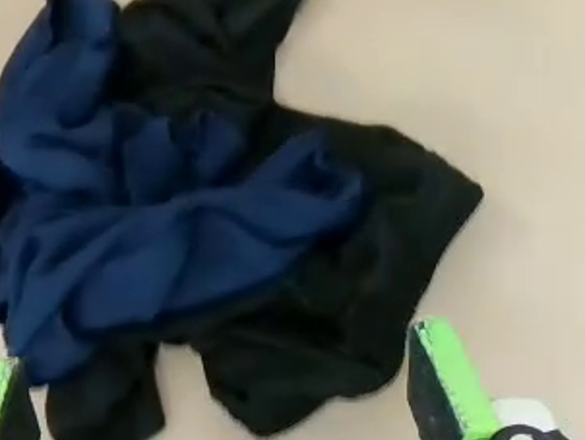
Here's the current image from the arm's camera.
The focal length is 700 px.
How far away from the viewer does the point at (574, 204) sit? ~0.443 metres
Depth of the point at (481, 78) from the viewer? ~0.463 metres
Camera distance of the point at (281, 340)? ~0.417 metres
depth from camera for the point at (233, 218) ~0.387 metres
Range to the point at (248, 347)? ~0.427 metres
Is the point at (39, 278) less than 0.2 metres from the camera? No
Roughly how far is the point at (481, 78) from the point at (39, 278) in the actual scene? ~0.314 metres
Work out how far the point at (508, 156) is from the point at (248, 347). ~0.211 metres
